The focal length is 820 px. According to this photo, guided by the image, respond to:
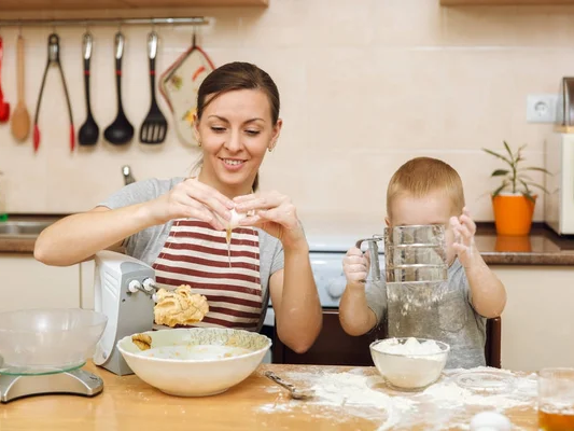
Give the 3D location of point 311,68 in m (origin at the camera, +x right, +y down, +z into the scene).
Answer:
(0.09, -0.51, 2.83)

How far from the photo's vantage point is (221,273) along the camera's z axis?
180cm

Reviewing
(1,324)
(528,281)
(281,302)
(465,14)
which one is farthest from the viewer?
(465,14)

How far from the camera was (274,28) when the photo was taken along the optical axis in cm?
283

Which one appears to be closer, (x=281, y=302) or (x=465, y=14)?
(x=281, y=302)

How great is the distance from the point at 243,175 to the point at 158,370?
1.96ft

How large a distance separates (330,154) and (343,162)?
5 cm

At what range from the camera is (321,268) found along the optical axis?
2282mm

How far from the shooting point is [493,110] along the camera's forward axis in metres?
2.78

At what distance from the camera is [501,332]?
225cm

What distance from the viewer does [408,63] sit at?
280 centimetres

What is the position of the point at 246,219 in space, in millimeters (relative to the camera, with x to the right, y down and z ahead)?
(-72, 7, 1437)

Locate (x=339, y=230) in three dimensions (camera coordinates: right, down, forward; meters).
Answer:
(0.16, 0.04, 2.51)

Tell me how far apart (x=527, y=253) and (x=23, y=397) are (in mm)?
1426

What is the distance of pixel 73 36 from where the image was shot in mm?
2914

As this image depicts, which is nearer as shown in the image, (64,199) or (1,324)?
(1,324)

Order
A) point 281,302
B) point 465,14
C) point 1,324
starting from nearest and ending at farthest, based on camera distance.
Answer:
point 1,324 → point 281,302 → point 465,14

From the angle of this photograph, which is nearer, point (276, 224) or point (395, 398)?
point (395, 398)

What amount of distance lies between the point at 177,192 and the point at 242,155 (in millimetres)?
315

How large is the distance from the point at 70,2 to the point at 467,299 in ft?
5.86

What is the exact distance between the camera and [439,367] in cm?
131

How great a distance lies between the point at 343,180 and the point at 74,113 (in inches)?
39.0

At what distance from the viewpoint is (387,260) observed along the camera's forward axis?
142cm
